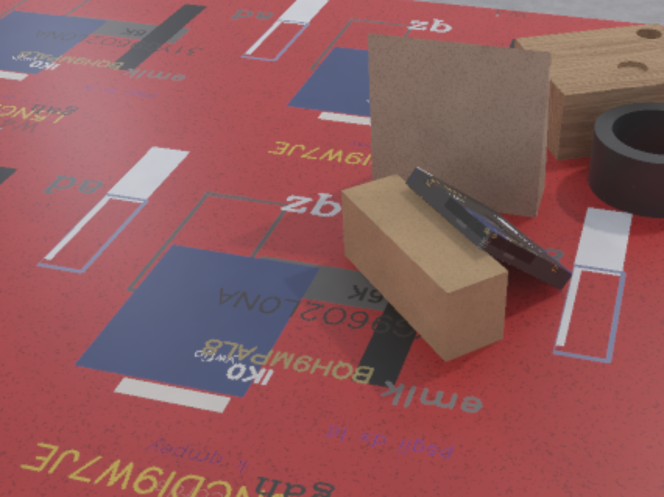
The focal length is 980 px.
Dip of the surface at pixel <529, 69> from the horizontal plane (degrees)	90 deg
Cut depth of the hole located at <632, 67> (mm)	5 mm
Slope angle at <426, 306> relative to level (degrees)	90 deg
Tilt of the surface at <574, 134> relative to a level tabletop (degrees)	90 deg
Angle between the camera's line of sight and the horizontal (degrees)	34 deg
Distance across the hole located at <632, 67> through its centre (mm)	26 mm
